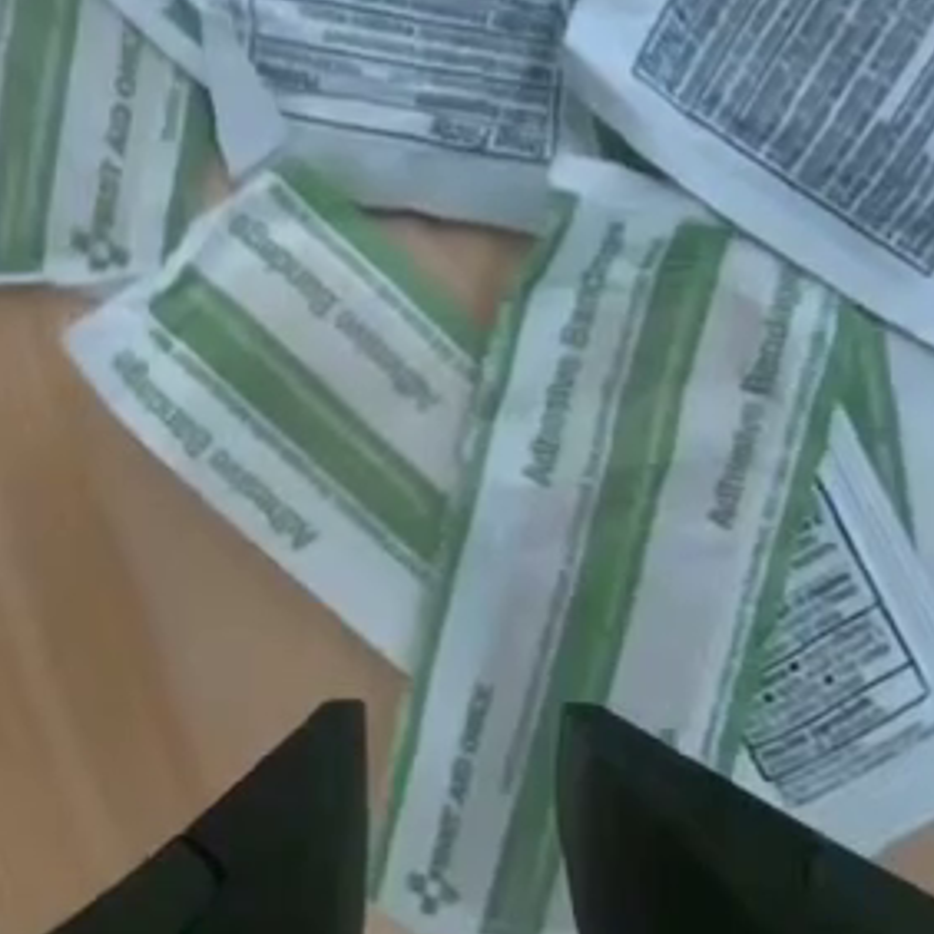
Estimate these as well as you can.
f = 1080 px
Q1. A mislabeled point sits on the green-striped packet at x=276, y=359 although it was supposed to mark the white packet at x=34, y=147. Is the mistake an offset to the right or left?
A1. right

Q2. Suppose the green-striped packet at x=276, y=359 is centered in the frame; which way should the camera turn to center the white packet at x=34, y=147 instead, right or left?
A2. left

